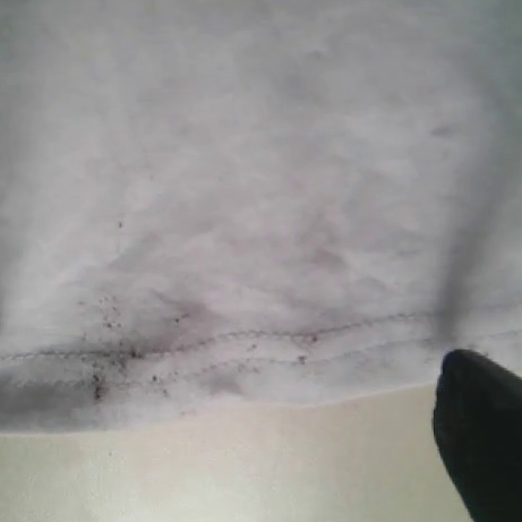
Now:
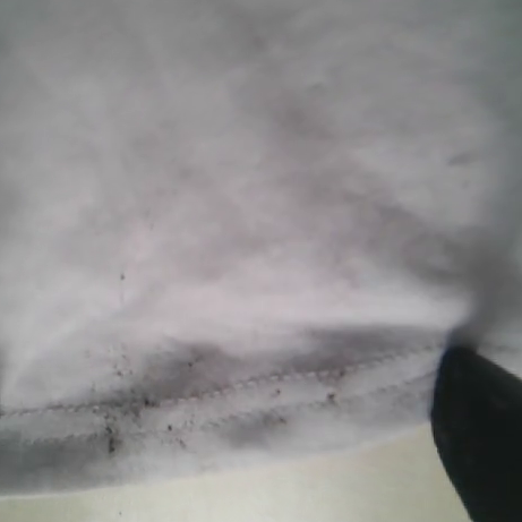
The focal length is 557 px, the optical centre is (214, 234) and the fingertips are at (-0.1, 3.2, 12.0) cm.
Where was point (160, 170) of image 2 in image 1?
[161, 126]
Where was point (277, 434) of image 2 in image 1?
[250, 382]
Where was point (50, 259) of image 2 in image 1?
[54, 207]
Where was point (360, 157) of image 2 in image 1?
[350, 124]
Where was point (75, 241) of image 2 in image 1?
[77, 190]
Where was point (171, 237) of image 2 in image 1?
[168, 190]
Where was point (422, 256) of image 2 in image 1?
[401, 222]
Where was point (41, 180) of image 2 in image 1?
[49, 129]
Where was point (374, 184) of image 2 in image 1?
[360, 149]
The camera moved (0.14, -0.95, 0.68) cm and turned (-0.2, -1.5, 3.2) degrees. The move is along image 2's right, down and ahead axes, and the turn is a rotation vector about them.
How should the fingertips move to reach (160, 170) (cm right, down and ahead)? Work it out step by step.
Same point in image 1: (161, 126)
Lens distortion: small
Without the rotation = (161, 126) rotated by (0.2, 1.5, -3.2) degrees = (170, 127)
Shift in y = 127 − 170 = -43 px
Pixels from centre = 127 − 234 = -107 px
Depth = (focal length × move down − pixels from centre × move ahead) ÷ shift = (557 × (-0.95) − (-107) × 0.68) ÷ (-43) = (-529.15 − (-72.76)) ÷ (-43) = -456.39 ÷ (-43) = 10.6 cm
Right of the camera = (x − centre x) × depth ÷ focal length = (160 − 214) × 10.6 ÷ 557 = -1.0 cm
Down from the camera = (y − centre y) × depth ÷ focal length = (170 − 234) × 10.6 ÷ 557 = -1.2 cm
Offset = (right, down, depth) − fingertips = (-1.0, -1.2, 10.6) − (-0.1, 3.2, 12.0) = (-0.9, -4.4, -1.4) cm
If I closed now, would that point be between the fingertips? no
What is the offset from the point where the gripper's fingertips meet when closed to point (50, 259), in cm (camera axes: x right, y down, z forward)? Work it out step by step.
Same point in image 1: (54, 207)
Lens distortion: small
Without the rotation = (54, 207) rotated by (0.2, 1.5, -3.2) degrees = (68, 214)
Shift in y = 214 − 259 = -45 px
Pixels from centre = 214 − 234 = -20 px
Depth = (focal length × move down − pixels from centre × move ahead) ÷ shift = (557 × (-0.95) − (-20) × 0.68) ÷ (-45) = (-529.15 − (-13.6)) ÷ (-45) = -515.55 ÷ (-45) = 11.5 cm
Right of the camera = (x − centre x) × depth ÷ focal length = (50 − 214) × 11.5 ÷ 557 = -3.4 cm
Down from the camera = (y − centre y) × depth ÷ focal length = (259 − 234) × 11.5 ÷ 557 = 0.5 cm
Offset = (right, down, depth) − fingertips = (-3.4, 0.5, 11.5) − (-0.1, 3.2, 12.0) = (-3.3, -2.7, -0.5) cm
If I closed now, would that point be between the fingertips? no
